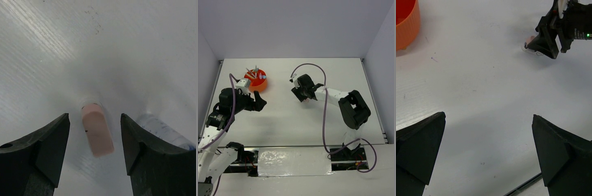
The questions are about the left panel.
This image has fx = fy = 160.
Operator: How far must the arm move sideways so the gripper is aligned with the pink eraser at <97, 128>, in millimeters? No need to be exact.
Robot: right: 3
